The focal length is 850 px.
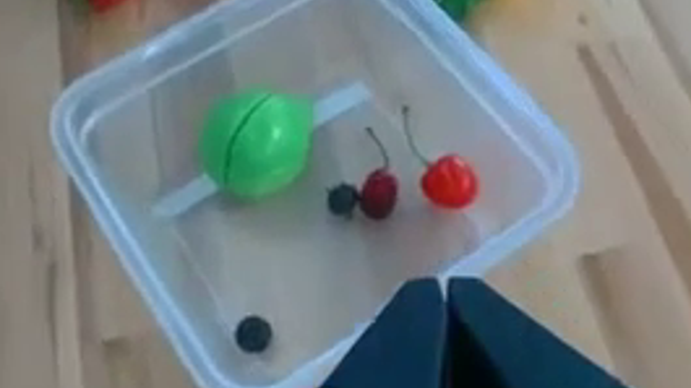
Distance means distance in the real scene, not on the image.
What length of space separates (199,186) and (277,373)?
0.10 meters

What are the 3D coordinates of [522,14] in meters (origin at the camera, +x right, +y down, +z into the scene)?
(0.096, -0.098, 0.454)

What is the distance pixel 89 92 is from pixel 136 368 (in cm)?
15.1

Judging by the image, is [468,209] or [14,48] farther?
[14,48]

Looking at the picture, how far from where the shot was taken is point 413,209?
40.1cm

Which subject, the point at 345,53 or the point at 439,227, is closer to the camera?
the point at 439,227

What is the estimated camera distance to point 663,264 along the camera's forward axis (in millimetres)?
381

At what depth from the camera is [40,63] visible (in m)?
0.45

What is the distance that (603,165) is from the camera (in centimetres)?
40.7

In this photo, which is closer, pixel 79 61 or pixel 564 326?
pixel 564 326

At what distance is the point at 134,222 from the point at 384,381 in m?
0.34

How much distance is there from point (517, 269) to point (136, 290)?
6.83 inches

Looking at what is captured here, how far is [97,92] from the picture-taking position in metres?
0.44

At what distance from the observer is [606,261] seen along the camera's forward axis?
383 mm

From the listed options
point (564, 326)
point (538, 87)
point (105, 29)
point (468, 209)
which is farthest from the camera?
point (105, 29)

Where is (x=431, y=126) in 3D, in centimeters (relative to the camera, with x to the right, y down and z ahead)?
(4.3, -3.4, 42.2)

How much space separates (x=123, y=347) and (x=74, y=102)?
0.14 m

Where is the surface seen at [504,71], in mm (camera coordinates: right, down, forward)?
(83, -64, 436)

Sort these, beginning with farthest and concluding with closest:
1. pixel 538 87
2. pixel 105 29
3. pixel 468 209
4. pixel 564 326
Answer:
1. pixel 105 29
2. pixel 538 87
3. pixel 468 209
4. pixel 564 326

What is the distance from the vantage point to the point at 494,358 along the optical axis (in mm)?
81

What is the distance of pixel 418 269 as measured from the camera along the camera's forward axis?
0.39 m

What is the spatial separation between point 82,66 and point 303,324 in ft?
0.62

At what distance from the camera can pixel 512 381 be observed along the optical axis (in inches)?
2.98
